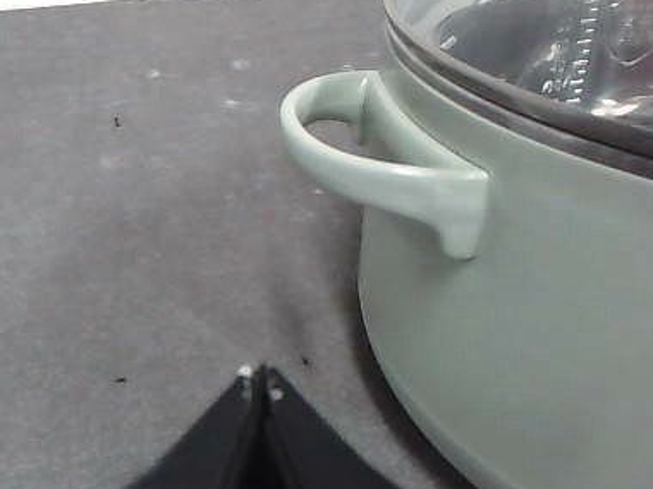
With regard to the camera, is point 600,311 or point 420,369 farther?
point 420,369

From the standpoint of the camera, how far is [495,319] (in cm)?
20.3

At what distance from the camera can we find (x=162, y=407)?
0.290 metres

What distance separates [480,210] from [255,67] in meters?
0.412

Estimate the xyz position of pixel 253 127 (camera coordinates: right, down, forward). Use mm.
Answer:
(-46, -74, 488)

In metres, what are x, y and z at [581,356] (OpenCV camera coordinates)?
(0.059, 0.026, 0.187)

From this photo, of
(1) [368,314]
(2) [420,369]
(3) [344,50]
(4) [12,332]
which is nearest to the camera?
(2) [420,369]

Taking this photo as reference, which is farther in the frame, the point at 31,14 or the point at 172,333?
the point at 31,14

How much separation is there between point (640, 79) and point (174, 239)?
8.68 inches

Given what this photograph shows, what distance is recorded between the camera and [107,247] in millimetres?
377

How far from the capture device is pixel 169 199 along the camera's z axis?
41.5cm

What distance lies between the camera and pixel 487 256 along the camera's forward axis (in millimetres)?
196

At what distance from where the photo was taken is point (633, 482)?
192 millimetres

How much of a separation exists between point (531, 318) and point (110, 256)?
234mm

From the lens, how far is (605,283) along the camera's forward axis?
175 mm

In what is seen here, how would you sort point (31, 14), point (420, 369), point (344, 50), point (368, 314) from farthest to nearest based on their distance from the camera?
point (31, 14)
point (344, 50)
point (368, 314)
point (420, 369)

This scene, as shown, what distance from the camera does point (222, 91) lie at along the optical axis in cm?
53.7

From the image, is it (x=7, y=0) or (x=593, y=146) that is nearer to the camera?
(x=593, y=146)

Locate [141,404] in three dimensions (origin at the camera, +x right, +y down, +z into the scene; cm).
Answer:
(-7.0, 6.0, 29.0)

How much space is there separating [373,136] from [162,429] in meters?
0.132

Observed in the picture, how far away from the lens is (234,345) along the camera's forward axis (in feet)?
1.043

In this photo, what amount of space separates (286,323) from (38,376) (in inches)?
4.04

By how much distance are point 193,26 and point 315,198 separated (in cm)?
30.6
